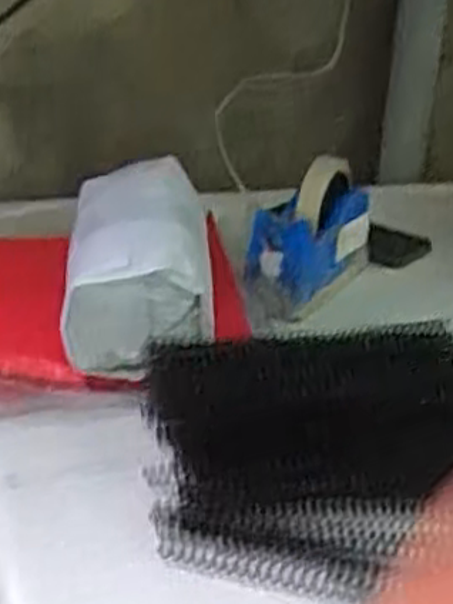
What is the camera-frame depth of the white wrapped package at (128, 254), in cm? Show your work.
Opposite edges: (138, 161), (136, 379)
Real size across the view ≈ 17.0 cm
Size in pixels = √((138 - 136)² + (379 - 161)²) = 218 px
Focal length ≈ 940 px
Depth = focal length · real size / size in pixels = 940 · 17.0 / 218 = 73.3 cm
